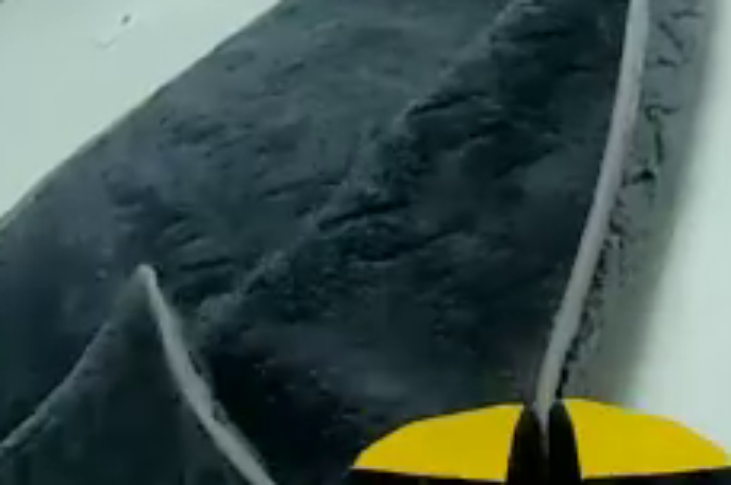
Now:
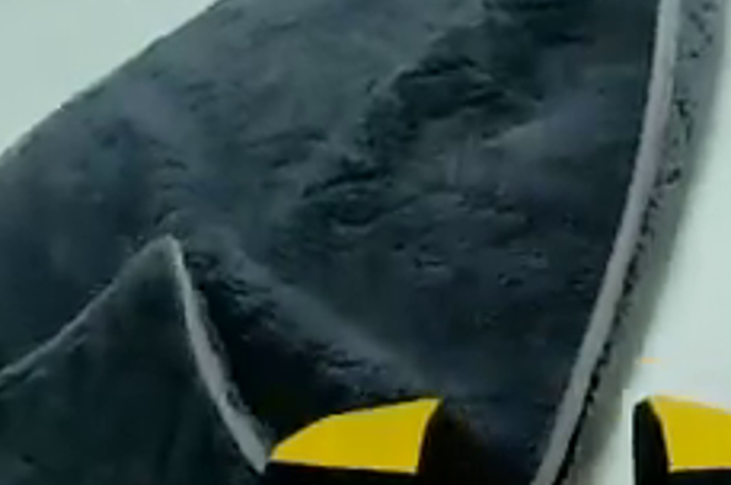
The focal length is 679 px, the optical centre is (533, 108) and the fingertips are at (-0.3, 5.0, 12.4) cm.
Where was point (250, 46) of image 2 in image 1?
[263, 90]
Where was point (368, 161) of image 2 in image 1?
[383, 193]
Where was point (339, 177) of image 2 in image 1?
[356, 211]
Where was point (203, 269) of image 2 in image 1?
[215, 317]
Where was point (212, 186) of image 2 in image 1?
[232, 236]
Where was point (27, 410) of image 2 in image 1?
[48, 460]
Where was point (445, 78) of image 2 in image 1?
[456, 110]
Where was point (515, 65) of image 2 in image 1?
[526, 96]
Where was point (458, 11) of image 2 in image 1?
[468, 46]
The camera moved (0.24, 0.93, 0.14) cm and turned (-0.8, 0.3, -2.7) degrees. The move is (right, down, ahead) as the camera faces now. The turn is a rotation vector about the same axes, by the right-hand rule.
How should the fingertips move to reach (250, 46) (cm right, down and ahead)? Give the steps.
Match in image 1: (263, 90)
Lens distortion: too large to triangulate
Depth ≈ 30.0 cm
Right of the camera ≈ -13.4 cm
Down from the camera ≈ -2.9 cm
Offset = (right, down, depth) - fingertips = (-13.4, -2.9, 30.0) - (-0.3, 5.0, 12.4) = (-13.1, -7.9, 17.6) cm
Between the fingers? no
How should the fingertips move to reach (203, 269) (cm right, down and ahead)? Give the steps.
Match in image 1: (215, 317)
Lens distortion: too large to triangulate
Depth ≈ 18.1 cm
Right of the camera ≈ -9.8 cm
Down from the camera ≈ 4.8 cm
Offset = (right, down, depth) - fingertips = (-9.8, 4.8, 18.1) - (-0.3, 5.0, 12.4) = (-9.5, -0.2, 5.7) cm
Between the fingers? no
